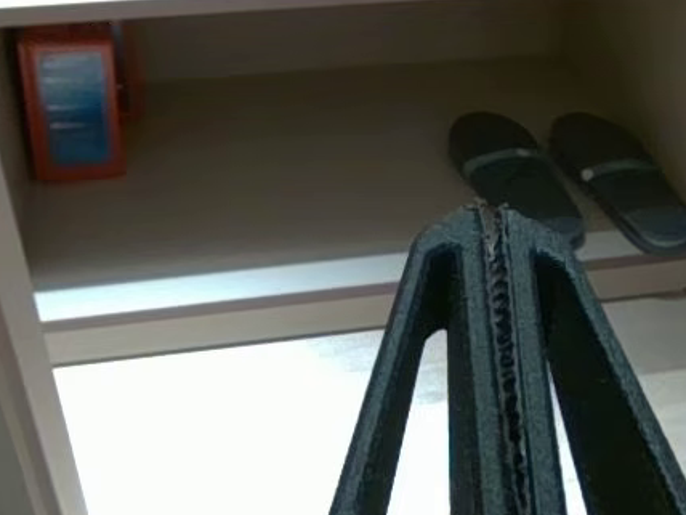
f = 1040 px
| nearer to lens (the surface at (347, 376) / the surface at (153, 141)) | surface at (347, 376) |
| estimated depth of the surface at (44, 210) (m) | 1.28 |
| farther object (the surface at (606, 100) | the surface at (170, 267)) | surface at (606, 100) |
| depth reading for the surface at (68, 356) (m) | 1.16 |
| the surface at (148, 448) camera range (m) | 1.06 |
